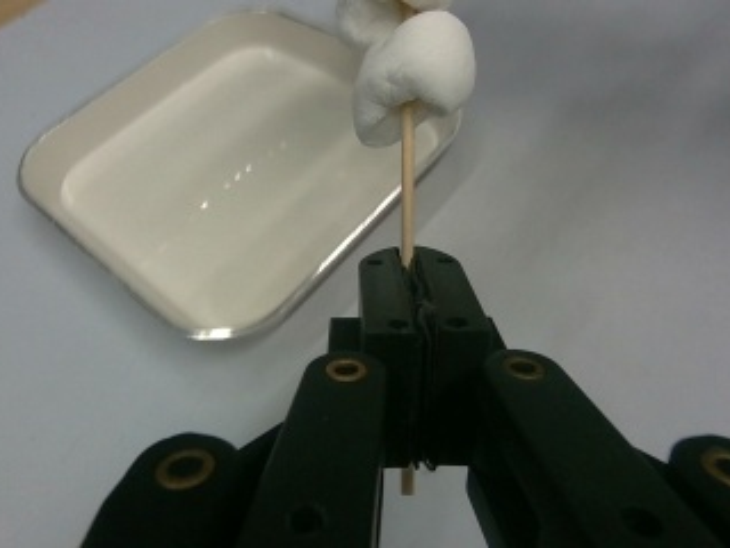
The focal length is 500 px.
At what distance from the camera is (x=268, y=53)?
0.26 meters

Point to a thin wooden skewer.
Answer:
[404, 195]

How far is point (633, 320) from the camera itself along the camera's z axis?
171 mm

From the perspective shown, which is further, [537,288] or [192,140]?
[192,140]

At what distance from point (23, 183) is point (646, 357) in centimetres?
24.8

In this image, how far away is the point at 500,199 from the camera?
0.662 feet

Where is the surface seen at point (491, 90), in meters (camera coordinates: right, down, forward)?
(0.060, -0.087, 0.236)

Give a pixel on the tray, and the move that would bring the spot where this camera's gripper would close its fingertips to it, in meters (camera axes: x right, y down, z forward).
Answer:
[206, 206], offset (-0.076, -0.036, 0.098)

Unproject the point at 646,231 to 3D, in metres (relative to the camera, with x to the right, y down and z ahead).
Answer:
(0.107, -0.016, 0.188)

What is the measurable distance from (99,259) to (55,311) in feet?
0.11

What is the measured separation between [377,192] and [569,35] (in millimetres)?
140

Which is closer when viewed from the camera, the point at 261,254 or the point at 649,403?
the point at 649,403

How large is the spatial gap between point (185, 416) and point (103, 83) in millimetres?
200

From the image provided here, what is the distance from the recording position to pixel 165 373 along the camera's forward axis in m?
0.17

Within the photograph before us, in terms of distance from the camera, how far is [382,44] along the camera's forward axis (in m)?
0.13

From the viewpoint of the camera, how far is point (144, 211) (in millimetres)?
214

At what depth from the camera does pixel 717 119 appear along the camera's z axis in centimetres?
21.5

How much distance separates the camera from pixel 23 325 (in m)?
0.19

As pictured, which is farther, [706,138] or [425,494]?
[706,138]
